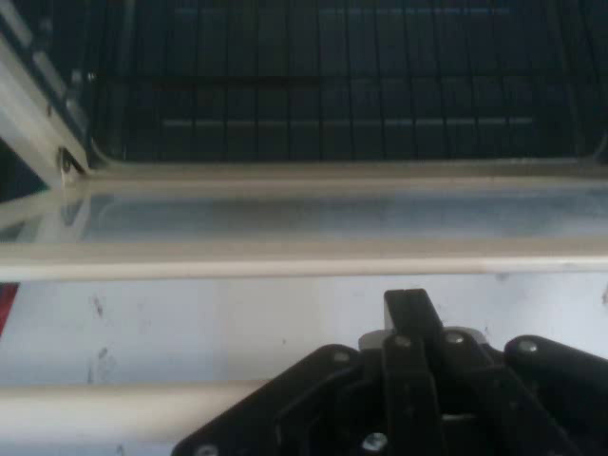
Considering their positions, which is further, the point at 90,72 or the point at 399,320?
the point at 90,72

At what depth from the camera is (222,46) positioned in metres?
0.462

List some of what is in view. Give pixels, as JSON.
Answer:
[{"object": "black linkage", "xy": [418, 398]}]

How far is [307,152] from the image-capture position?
0.443 m

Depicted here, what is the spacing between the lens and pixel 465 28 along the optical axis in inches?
18.44

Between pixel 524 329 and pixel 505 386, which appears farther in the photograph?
pixel 524 329

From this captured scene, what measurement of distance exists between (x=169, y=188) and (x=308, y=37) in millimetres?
165

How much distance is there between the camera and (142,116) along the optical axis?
17.39 inches

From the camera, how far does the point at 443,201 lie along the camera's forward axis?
46.4 cm

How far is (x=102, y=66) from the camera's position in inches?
16.44

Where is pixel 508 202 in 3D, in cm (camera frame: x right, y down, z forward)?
(16.4, -2.0, 46.4)

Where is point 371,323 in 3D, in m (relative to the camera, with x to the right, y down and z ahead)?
(0.050, 0.072, 0.428)

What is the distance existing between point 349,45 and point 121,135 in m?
0.192

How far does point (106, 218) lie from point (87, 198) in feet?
0.110

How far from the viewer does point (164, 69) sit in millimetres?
455

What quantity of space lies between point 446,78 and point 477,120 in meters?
0.042

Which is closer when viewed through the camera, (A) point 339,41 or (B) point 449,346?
(B) point 449,346

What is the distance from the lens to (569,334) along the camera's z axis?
0.428m
